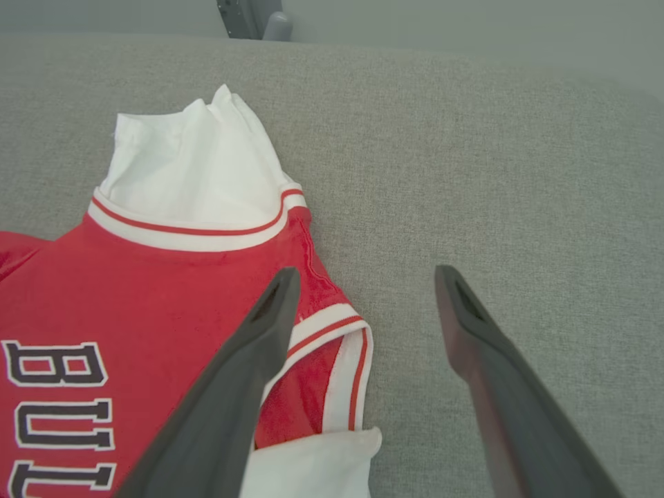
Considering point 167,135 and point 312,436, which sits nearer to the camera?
point 312,436

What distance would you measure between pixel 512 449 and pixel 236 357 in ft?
0.183

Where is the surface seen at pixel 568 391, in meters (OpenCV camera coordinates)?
(0.139, 0.084, 0.189)

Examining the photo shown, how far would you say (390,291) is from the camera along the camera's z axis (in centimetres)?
21.0

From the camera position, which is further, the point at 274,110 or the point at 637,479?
the point at 274,110

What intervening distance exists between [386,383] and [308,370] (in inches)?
1.80

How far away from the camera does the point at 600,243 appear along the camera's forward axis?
221mm

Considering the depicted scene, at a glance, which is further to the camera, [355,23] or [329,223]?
[355,23]

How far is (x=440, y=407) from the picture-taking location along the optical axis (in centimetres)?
18.8

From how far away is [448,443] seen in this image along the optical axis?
0.598ft

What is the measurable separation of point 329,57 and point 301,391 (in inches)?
10.65

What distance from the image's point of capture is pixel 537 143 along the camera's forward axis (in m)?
0.251

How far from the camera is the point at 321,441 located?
17.5 cm

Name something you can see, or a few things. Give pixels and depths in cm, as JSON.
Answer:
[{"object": "garment", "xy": [140, 303], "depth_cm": 20.9}]

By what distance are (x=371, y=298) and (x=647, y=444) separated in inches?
7.19

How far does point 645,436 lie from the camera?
0.592 feet

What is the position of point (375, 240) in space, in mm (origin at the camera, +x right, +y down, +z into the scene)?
(28, -6, 223)

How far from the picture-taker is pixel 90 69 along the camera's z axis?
0.977 ft
